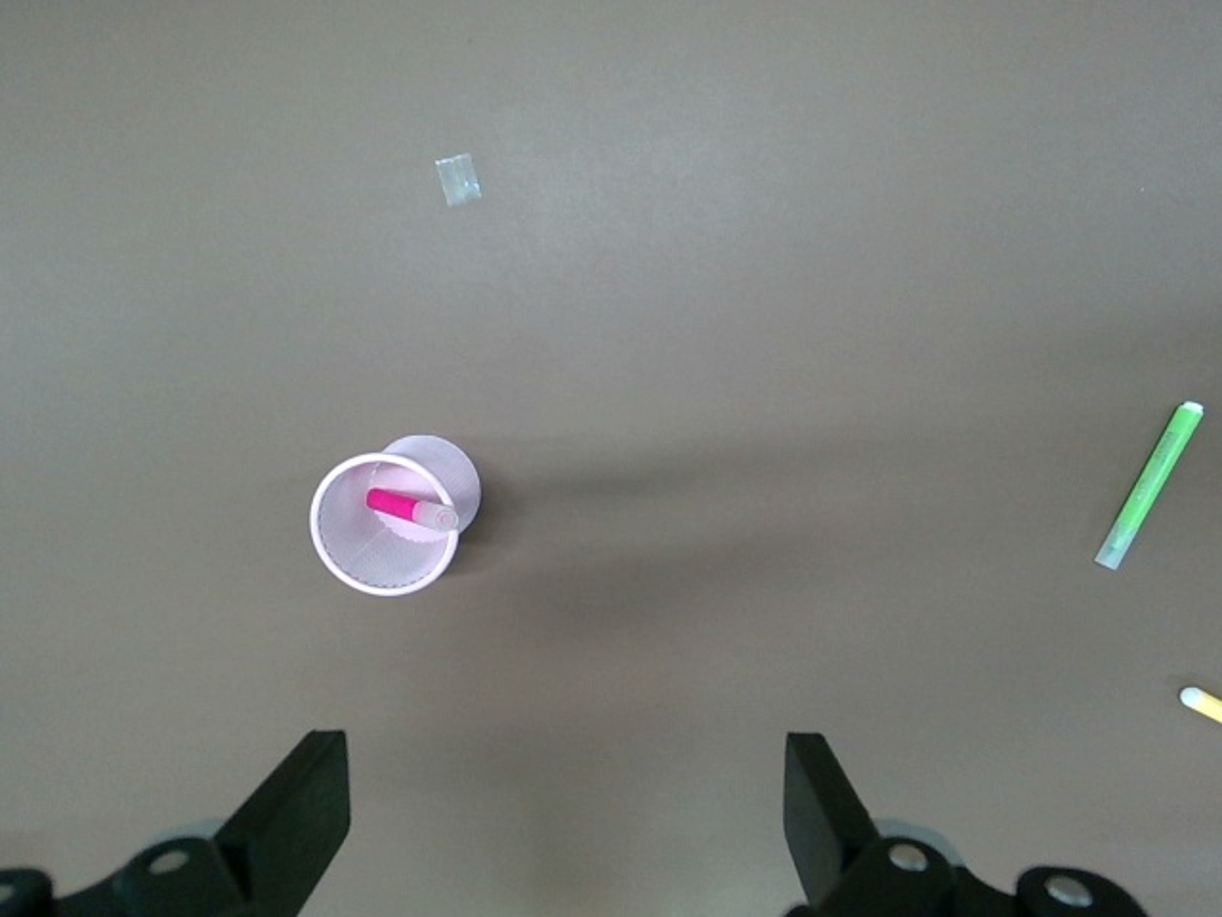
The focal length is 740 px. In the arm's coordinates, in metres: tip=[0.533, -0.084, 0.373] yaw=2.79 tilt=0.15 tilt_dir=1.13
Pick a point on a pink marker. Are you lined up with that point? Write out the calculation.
Pink marker: at (426, 514)
Going straight down, the gripper lands at: (609, 429)
Gap right in the image ≈ -0.108 m
Gap up in the image ≈ -0.031 m
Image right, in the arm's axes = (cos(yaw), sin(yaw)) = (cos(2.79), sin(2.79)) = (-0.939, 0.344)
Image up, in the arm's axes = (-sin(yaw), cos(yaw)) = (-0.344, -0.939)
Move = gap right * image right + gap up * image up = -0.108 * (-0.939, 0.344) + (-0.031) * (-0.344, -0.939) = (0.112, -0.008) m
Goal = tip + move = (0.533, -0.084) + (0.112, -0.008) = (0.645, -0.092) m
Distance to move = sqrt(0.112^2 + (-0.008)^2) = 0.112 m
Lined up (within 0.02 m)? 0.112 >= 0.02, so no
